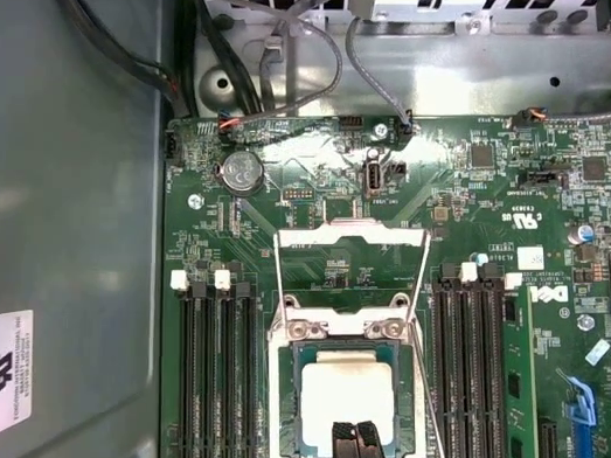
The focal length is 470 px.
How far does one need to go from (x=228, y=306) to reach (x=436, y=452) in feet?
0.403

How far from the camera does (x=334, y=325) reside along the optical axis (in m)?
0.221

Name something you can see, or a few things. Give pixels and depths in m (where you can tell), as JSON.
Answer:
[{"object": "cpu cover", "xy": [353, 236]}, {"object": "green motherboard", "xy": [499, 233], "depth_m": 0.230}]

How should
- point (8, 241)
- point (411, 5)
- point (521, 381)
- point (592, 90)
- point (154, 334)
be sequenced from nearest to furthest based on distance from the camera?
1. point (8, 241)
2. point (411, 5)
3. point (521, 381)
4. point (154, 334)
5. point (592, 90)

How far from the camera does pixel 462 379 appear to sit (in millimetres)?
218

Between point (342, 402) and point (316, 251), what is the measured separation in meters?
0.073

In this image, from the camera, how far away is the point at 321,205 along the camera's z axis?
235mm

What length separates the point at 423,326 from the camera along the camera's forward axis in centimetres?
22.5

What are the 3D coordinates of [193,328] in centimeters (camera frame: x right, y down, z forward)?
(-5.4, 4.9, 22.4)

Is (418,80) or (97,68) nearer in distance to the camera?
(97,68)

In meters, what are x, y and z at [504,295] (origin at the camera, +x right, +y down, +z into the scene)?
(0.095, 0.032, 0.216)

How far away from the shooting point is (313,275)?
23.0cm

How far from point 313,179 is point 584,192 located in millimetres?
139

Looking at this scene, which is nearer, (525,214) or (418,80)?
(525,214)

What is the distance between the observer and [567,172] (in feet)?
0.767

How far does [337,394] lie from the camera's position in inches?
8.39

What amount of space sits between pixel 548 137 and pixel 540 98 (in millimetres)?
30

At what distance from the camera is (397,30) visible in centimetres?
26.2
